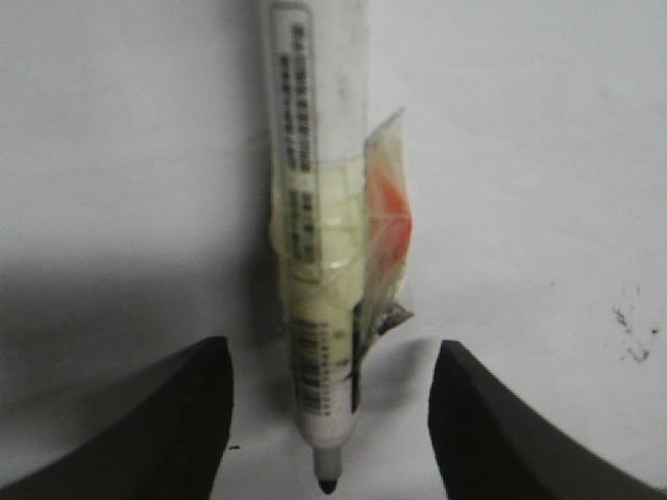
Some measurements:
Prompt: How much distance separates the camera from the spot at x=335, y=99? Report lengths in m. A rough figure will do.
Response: 0.08 m

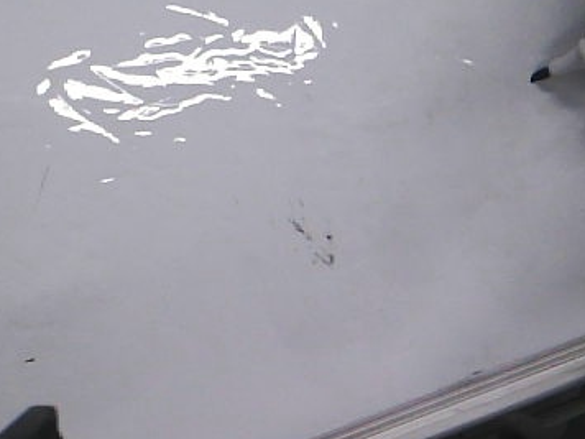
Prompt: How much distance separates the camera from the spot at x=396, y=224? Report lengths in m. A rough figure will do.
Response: 0.33 m

